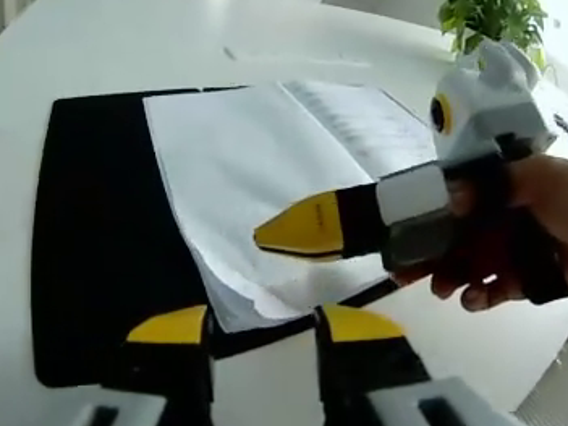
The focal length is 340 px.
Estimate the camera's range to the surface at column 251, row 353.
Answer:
7.6 inches
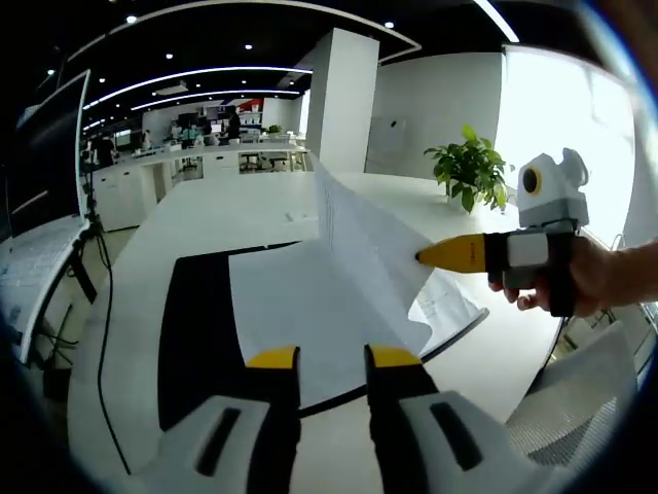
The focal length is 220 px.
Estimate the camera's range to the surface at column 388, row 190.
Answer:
35.9 inches
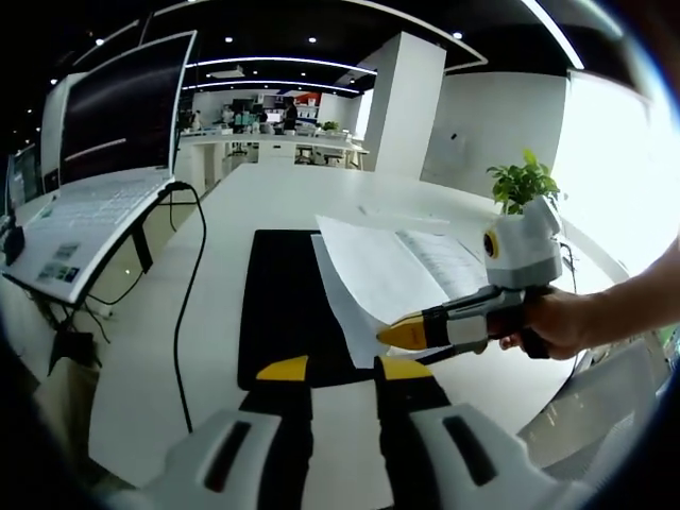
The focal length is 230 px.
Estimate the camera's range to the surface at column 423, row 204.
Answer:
30.6 inches
